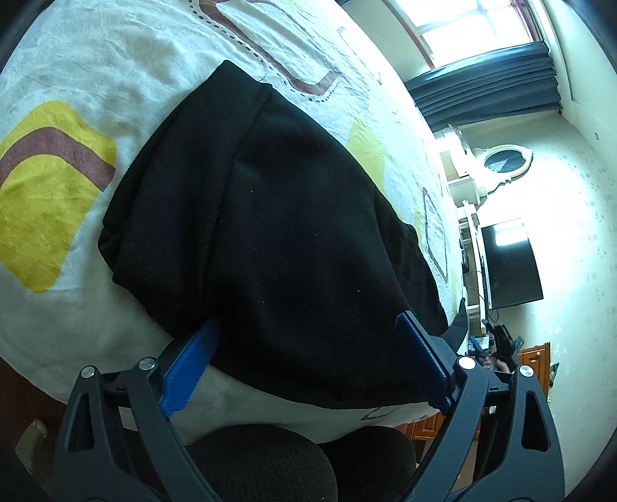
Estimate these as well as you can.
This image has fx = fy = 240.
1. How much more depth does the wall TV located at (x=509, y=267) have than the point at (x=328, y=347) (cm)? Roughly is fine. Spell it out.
one hundred thirty-five centimetres
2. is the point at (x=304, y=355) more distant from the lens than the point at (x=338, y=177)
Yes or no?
no
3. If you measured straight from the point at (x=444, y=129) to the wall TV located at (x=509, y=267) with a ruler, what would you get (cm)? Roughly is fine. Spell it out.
two hundred six centimetres
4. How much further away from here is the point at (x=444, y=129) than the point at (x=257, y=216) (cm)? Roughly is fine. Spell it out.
two hundred forty centimetres
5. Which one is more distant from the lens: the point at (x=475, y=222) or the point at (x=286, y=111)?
the point at (x=475, y=222)
